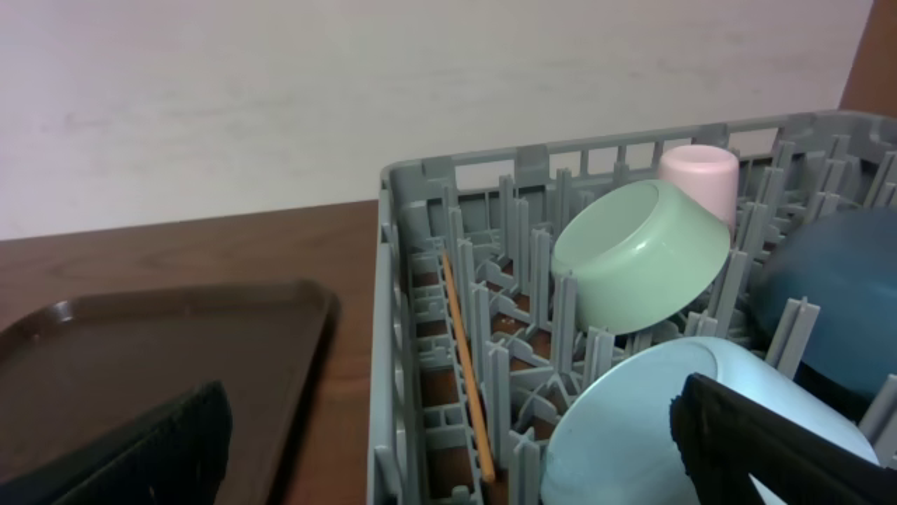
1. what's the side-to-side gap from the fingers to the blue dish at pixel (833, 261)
Right 21.3 cm.
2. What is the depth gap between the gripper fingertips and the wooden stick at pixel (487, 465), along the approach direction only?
10.8 cm.
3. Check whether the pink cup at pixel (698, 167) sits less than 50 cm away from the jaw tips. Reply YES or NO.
YES.
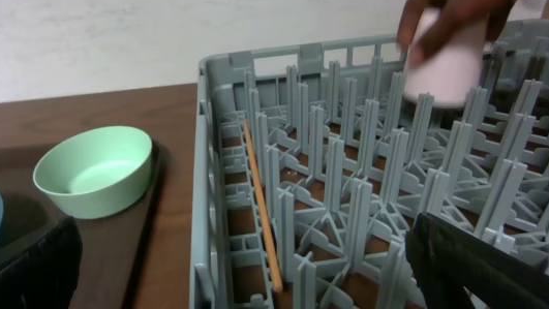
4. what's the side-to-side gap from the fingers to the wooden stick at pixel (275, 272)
Right 2.7 cm.
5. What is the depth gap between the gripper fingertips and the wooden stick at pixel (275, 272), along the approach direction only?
11.3 cm.
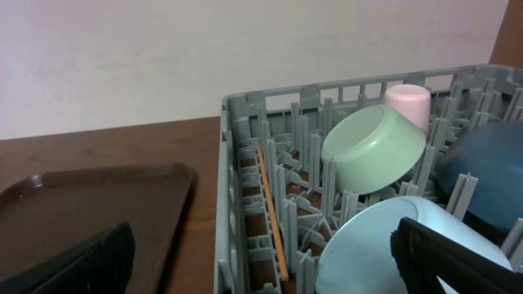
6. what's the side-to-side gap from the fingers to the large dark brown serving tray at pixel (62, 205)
Left 30.6 cm.
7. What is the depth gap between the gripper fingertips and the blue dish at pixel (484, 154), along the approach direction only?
15.1 cm.
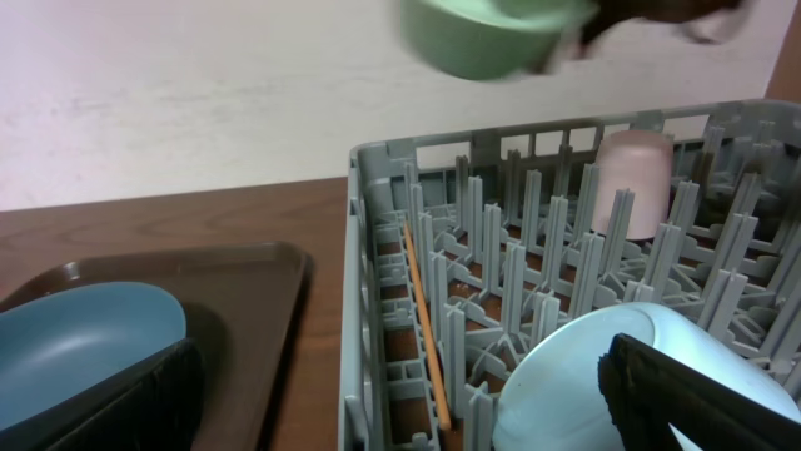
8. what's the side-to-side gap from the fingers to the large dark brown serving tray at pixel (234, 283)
Left 17.2 cm.
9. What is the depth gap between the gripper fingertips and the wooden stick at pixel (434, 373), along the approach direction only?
13.8 cm.
